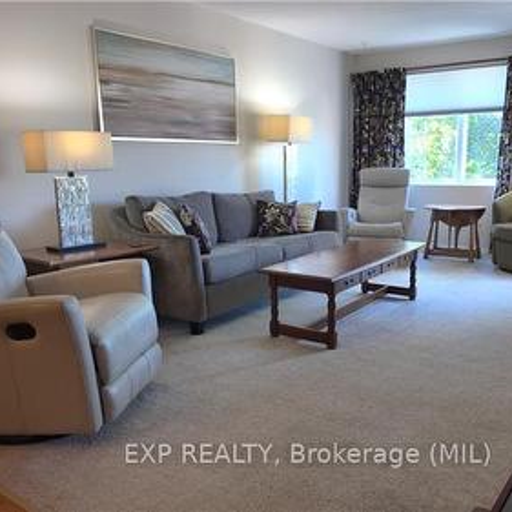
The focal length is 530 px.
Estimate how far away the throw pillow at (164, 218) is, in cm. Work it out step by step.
Opposite edges: (143, 212), (186, 234)
Physical span ≈ 31.8 cm
Span in the image = √((186 - 143)² + (234 - 212)²) = 48 px
Depth = focal length · physical span / span in the image = 530 · 31.8 / 48 = 351.1 cm
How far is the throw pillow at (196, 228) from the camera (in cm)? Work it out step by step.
Opposite edges: (178, 204), (211, 251)
Physical span ≈ 39.8 cm
Span in the image = √((211 - 178)² + (251 - 204)²) = 57 px
Depth = focal length · physical span / span in the image = 530 · 39.8 / 57 = 370.1 cm
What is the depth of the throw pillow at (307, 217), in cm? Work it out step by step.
Opposite edges: (307, 202), (307, 232)
Physical span ≈ 26.6 cm
Span in the image = 232 - 202 = 30 px
Depth = focal length · physical span / span in the image = 530 · 26.6 / 30 = 469.9 cm
